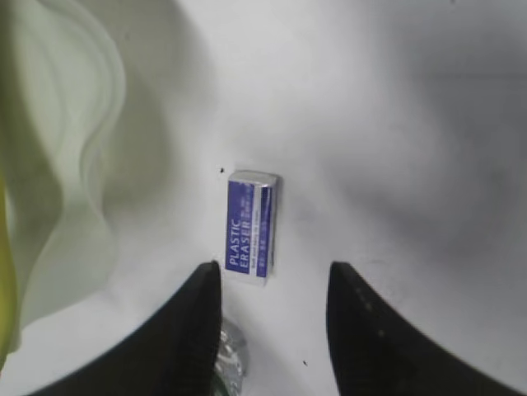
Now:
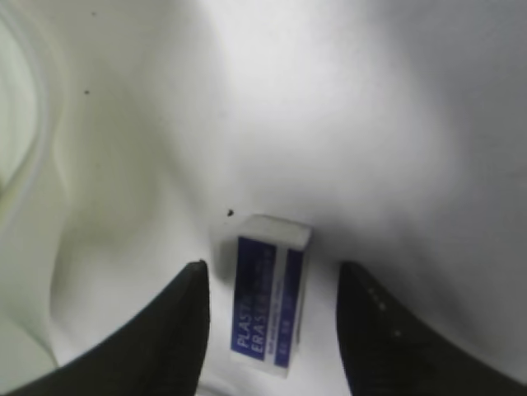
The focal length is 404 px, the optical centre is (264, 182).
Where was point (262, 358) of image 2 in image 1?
[247, 272]
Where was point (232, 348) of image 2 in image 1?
[226, 267]
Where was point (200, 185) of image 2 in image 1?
[200, 152]
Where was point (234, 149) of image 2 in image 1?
[223, 125]
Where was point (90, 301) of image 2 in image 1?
[116, 253]
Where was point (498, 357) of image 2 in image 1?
[403, 253]
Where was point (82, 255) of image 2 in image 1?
[111, 215]
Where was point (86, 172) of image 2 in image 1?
[117, 149]
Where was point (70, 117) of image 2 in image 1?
[107, 110]
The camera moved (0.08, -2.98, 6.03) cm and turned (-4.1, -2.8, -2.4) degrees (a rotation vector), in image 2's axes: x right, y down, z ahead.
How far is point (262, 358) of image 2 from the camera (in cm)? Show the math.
Same point in image 1: (247, 272)
Lens distortion: small
With the camera's turn undone = (247, 272) rotated by (4.1, 2.8, 2.4) degrees = (264, 242)
Parallax in y = 242 - 358 = -116 px
Pixels from centre = 242 - 182 = 60 px
Depth = (focal length * move down - pixels from centre * move ahead) / parallax = (404 * (-2.98) - 60 * 6.03) / (-116) = (-1203.92 - 361.8) / (-116) = -1565.72 / (-116) = 13.5 cm
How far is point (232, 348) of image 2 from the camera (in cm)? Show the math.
Same point in image 1: (226, 267)
Lens distortion: small
With the camera's turn undone = (226, 267) rotated by (4.1, 2.8, 2.4) degrees = (243, 236)
Parallax in y = 236 - 348 = -112 px
Pixels from centre = 236 - 182 = 54 px
Depth = (focal length * move down - pixels from centre * move ahead) / parallax = (404 * (-2.98) - 54 * 6.03) / (-112) = (-1203.92 - 325.62) / (-112) = -1529.54 / (-112) = 13.7 cm
